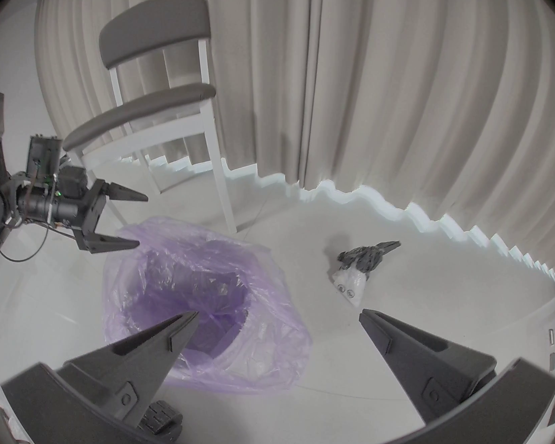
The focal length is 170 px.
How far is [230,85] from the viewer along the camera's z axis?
562 millimetres

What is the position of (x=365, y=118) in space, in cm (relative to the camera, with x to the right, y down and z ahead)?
(29.1, -34.2, 49.0)

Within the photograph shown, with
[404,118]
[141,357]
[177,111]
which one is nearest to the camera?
[141,357]

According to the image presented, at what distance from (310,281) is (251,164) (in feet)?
2.101

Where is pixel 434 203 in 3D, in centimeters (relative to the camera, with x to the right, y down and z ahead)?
(64.6, -8.1, 56.1)

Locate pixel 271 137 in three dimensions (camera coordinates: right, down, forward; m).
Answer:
(-0.025, -0.347, 0.671)

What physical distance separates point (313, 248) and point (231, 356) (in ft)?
1.437

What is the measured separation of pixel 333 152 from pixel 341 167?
68 millimetres

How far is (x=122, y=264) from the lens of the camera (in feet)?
0.695

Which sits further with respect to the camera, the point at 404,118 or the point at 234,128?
the point at 234,128

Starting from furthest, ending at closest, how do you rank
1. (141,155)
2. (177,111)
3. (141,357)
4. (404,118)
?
1. (141,155)
2. (404,118)
3. (177,111)
4. (141,357)

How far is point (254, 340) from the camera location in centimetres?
18.0

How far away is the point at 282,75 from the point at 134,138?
516 millimetres

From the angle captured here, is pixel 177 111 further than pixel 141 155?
No

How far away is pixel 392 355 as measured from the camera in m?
0.059

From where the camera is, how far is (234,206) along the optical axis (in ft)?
2.295

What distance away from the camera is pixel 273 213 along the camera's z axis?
26.29 inches

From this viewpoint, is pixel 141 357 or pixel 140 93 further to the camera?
pixel 140 93

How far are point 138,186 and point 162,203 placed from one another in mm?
304

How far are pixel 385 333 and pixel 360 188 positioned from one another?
0.791m

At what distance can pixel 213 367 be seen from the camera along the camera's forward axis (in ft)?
0.496

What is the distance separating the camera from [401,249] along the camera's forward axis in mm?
549

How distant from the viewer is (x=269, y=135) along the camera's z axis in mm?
665
